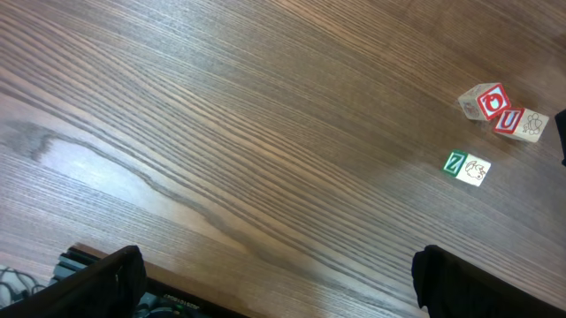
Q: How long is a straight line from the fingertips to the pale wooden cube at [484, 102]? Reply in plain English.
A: Around 30.9cm, I'd say.
